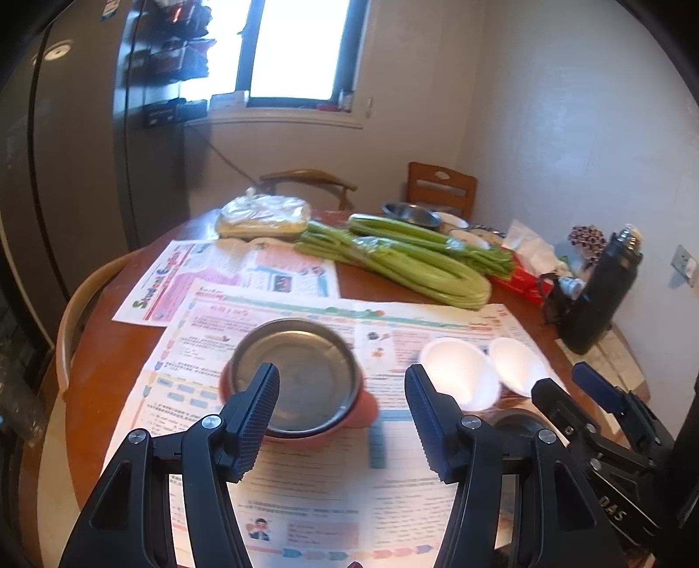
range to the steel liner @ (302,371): 0.293 m
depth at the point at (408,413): 0.289 m
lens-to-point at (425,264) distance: 0.486 m
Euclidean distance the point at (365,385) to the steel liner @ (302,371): 0.081 m
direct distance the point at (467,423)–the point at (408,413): 0.238 m
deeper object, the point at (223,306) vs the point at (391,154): The point at (391,154)
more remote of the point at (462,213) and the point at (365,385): The point at (462,213)
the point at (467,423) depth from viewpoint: 0.073 m
